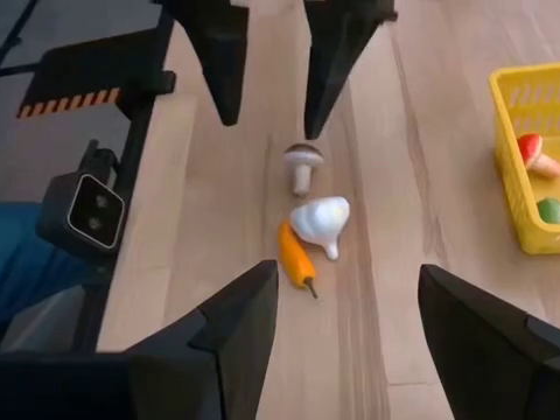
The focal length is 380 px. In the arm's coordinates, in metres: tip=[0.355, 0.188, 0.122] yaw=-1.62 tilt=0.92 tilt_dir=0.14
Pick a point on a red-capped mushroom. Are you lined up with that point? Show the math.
Red-capped mushroom: pixel (541, 165)
Going straight down, the gripper lands at: (388, 357)
Offset right in the image: about 0.109 m
Offset up in the image: about 0.110 m
Image right, in the arm's axes = (cos(yaw), sin(yaw)) = (cos(-1.62), sin(-1.62)) = (-0.049, -0.999)
Image up, in the arm's axes = (-sin(yaw), cos(yaw)) = (0.999, -0.049)
Move = offset right * image right + offset up * image up = 0.109 * (-0.049, -0.999) + 0.110 * (0.999, -0.049) = (0.105, -0.114) m
Target = tip + move = (0.355, 0.188) + (0.105, -0.114) = (0.460, 0.074) m
Distance to move = sqrt(0.105^2 + (-0.114)^2) = 0.155 m
Lined up (within 0.02 m)? 0.155 >= 0.02, so no
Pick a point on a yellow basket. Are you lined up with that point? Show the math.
Yellow basket: pixel (554, 98)
Going straight down, the gripper lands at: (388, 357)
Offset right in the image: about 0.122 m
Offset up in the image: about 0.148 m
Image right, in the arm's axes = (cos(yaw), sin(yaw)) = (cos(-1.62), sin(-1.62)) = (-0.049, -0.999)
Image up, in the arm's axes = (-sin(yaw), cos(yaw)) = (0.999, -0.049)
Move = offset right * image right + offset up * image up = 0.122 * (-0.049, -0.999) + 0.148 * (0.999, -0.049) = (0.142, -0.129) m
Target = tip + move = (0.355, 0.188) + (0.142, -0.129) = (0.497, 0.059) m
Distance to move = sqrt(0.142^2 + (-0.129)^2) = 0.192 m
Lined up (within 0.02 m)? 0.192 >= 0.02, so no
